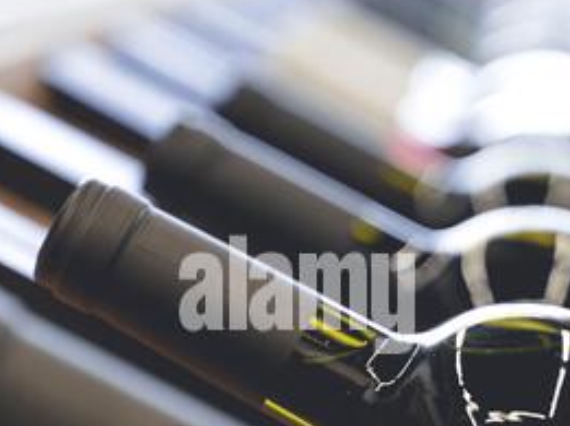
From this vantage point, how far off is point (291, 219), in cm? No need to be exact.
That's 46 cm.
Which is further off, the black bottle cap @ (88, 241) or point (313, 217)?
The farther one is point (313, 217).
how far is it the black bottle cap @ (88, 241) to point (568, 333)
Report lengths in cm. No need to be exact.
14 cm or so.
